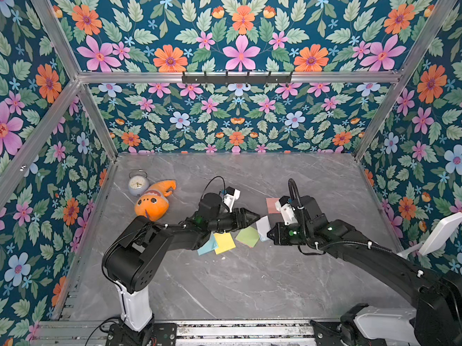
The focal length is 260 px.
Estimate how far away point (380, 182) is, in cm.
111.7
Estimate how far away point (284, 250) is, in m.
0.928
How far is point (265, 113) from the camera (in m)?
1.098
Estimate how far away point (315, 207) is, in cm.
65.7
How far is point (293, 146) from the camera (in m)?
1.234
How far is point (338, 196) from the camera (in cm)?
108.1
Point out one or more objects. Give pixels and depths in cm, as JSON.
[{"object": "small white alarm clock", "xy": [139, 184], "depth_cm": 106.4}]
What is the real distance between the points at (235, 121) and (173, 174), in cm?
36.6
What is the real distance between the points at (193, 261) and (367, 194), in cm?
77.4
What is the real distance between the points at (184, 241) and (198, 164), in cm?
59.0
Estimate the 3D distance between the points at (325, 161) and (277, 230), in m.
0.613
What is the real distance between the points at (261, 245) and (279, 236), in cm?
22.1
